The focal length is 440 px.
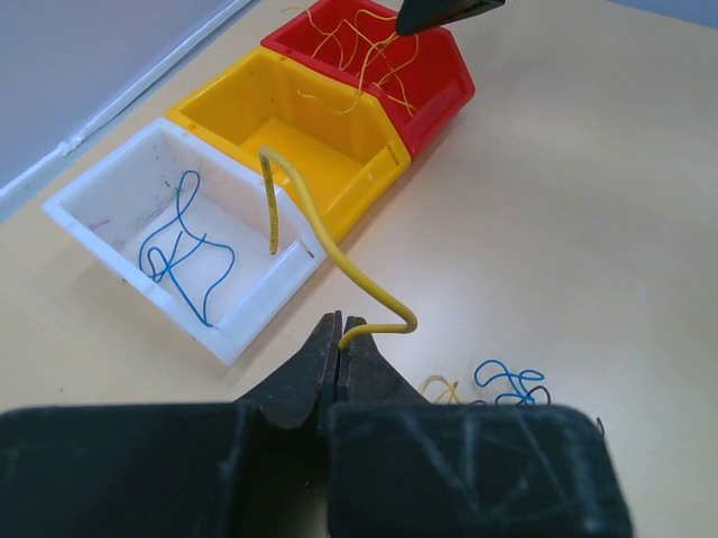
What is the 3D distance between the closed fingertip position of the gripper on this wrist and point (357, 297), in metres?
0.211

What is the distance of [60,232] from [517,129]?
457 mm

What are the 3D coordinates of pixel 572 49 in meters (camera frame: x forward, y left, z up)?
(0.519, -0.252, 0.270)

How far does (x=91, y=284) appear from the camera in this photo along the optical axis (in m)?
0.372

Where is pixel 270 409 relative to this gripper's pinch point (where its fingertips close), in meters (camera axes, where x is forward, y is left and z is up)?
(-0.078, 0.009, -0.006)

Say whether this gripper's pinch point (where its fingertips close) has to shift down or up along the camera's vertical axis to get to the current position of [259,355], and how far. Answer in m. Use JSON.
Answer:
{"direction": "down", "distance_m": 0.046}

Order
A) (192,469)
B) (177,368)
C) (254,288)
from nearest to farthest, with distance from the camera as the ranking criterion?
(192,469), (254,288), (177,368)

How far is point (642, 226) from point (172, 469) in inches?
17.81

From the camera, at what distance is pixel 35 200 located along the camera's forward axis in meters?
0.420

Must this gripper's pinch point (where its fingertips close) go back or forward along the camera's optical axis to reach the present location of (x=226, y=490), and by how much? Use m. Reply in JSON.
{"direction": "back", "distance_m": 0.116}

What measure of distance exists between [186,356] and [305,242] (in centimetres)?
12.8

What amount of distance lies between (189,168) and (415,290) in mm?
222

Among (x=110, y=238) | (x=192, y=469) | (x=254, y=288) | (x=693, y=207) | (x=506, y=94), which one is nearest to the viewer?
(x=192, y=469)

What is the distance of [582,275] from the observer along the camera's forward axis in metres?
0.368

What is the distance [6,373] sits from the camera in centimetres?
33.5

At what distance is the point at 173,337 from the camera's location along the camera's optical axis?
0.346m

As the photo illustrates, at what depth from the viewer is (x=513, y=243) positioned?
38.5 cm

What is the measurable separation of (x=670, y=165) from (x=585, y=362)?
241 mm

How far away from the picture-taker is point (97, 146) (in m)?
0.455

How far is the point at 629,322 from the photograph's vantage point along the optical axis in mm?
347

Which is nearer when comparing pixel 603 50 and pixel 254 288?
pixel 254 288

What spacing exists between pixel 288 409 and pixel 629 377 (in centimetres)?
33.6

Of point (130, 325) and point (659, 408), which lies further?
point (130, 325)

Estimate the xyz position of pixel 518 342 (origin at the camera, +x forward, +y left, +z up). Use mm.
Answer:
(340, -122, -52)

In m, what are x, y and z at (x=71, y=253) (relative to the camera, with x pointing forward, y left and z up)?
(0.387, 0.259, 0.019)

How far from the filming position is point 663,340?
33.9cm
